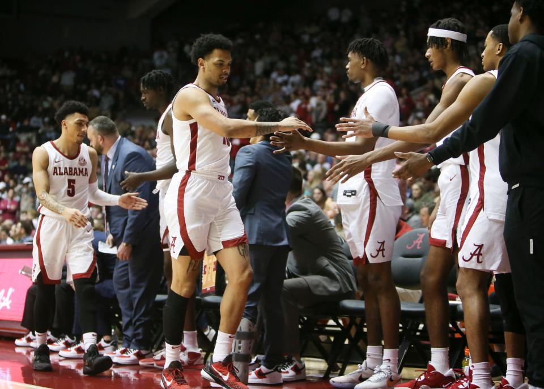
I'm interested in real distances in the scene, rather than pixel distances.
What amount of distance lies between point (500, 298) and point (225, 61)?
2.33 metres

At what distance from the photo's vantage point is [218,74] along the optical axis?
183 inches

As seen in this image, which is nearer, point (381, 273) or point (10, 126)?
point (381, 273)

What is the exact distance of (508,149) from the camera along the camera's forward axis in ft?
10.5

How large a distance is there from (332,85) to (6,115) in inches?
447

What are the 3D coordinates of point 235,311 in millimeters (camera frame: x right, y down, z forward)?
(-233, 749, 4430)

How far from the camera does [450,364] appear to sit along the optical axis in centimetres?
534

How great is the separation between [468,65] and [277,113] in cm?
1035

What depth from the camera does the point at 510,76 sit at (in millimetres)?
2998

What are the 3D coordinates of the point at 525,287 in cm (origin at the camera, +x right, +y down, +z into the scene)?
(111, 41, 304)

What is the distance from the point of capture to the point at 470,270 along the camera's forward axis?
413 cm

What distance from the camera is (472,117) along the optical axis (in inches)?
123

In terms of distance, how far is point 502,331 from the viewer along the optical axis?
5.21 metres

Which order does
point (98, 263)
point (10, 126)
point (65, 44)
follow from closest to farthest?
1. point (98, 263)
2. point (10, 126)
3. point (65, 44)

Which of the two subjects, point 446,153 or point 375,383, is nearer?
point 446,153

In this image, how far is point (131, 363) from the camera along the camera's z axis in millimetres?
5949

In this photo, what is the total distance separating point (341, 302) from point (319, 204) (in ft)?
11.1

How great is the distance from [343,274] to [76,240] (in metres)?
2.24

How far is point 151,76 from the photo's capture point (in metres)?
6.16

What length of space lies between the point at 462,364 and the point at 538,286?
8.25ft

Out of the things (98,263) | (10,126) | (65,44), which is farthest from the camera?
(65,44)

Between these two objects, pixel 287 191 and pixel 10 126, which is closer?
pixel 287 191

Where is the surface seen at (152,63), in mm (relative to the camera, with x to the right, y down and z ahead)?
(-4323, -4722, 25031)
